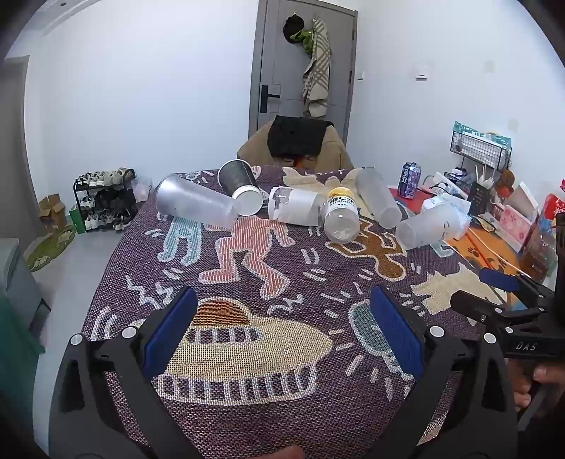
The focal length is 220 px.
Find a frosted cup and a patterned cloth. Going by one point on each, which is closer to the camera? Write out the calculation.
Frosted cup: at (179, 196), depth ≈ 36.5 cm
Patterned cloth: at (283, 357), depth ≈ 19.3 cm
Comparison: 19.3 < 36.5
Answer: patterned cloth
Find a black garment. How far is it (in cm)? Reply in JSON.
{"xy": [293, 137], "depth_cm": 103.3}
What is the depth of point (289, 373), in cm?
17.8
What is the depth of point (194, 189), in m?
0.377
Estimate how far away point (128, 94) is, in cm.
119.6
